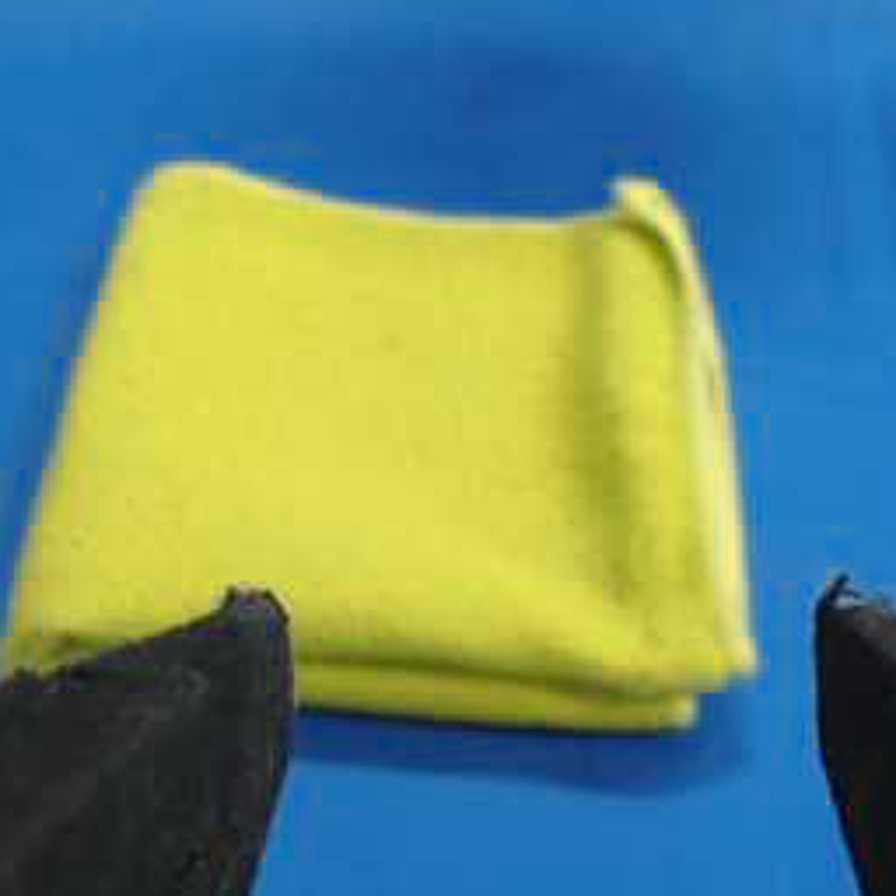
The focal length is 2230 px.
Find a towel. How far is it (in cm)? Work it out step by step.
Location: (449, 432)
Opposite edges: (59, 434), (734, 461)
Span in the image = sqrt((734 - 59)^2 + (461 - 434)^2) = 676 px
Real span: about 14.3 cm
Distance from the camera = focal length * real span / span in the image = 2230 * 14.3 / 676 = 47.2 cm
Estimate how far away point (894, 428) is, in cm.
52.6
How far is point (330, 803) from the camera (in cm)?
43.6
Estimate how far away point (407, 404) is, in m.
0.488
